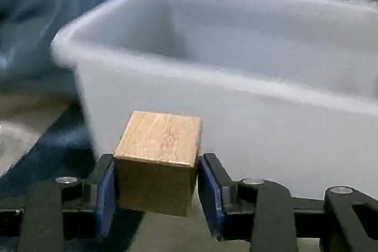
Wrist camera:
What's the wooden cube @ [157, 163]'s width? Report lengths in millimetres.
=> 26 mm
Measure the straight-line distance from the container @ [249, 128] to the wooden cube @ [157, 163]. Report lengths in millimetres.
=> 128 mm
